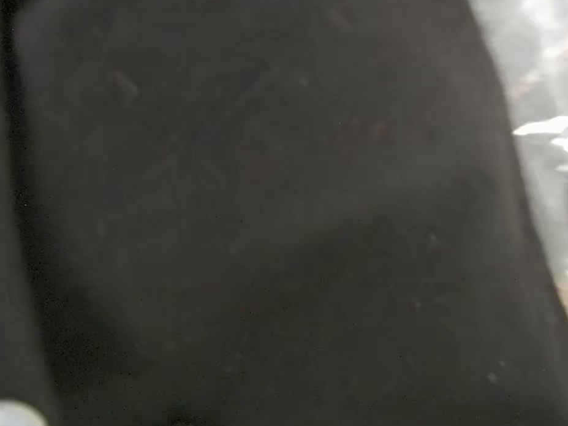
depth to pixel (560, 222) (cm): 9
pixel (51, 412) observed depth (cm): 10
pixel (279, 20) z distance from camera (cm): 9
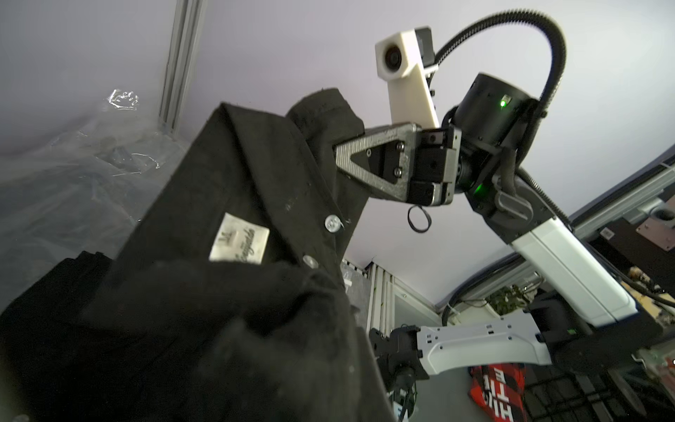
depth to pixel (545, 204) (cm): 26
pixel (612, 152) observed depth (cm): 54
pixel (584, 83) z distance from camera (cm): 49
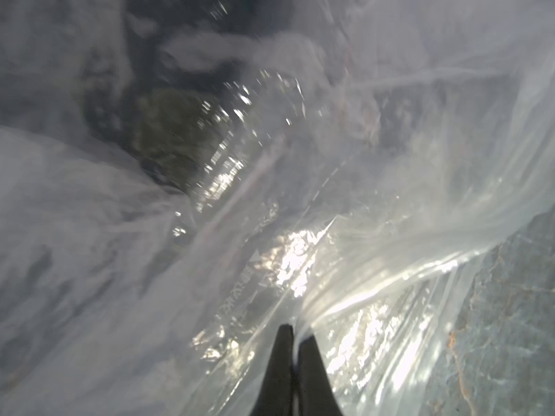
depth to pixel (237, 376) (cm): 14
pixel (269, 309) observed depth (cm): 15
pixel (288, 332) z distance from camera (cm): 9
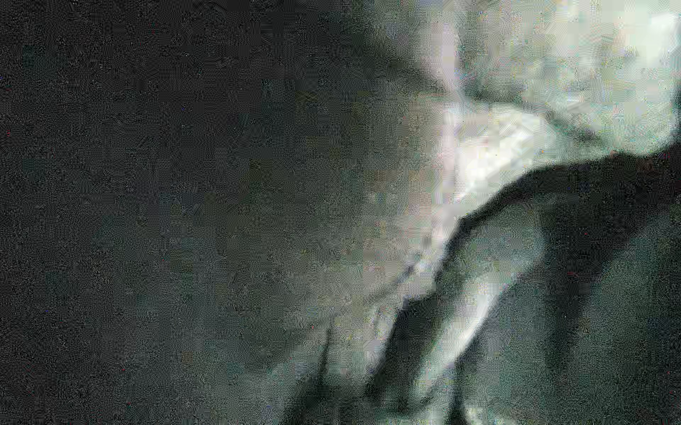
depth to pixel (342, 365) (cm): 6
pixel (368, 393) observed depth (cm): 6
pixel (345, 344) z distance from camera (cm): 7
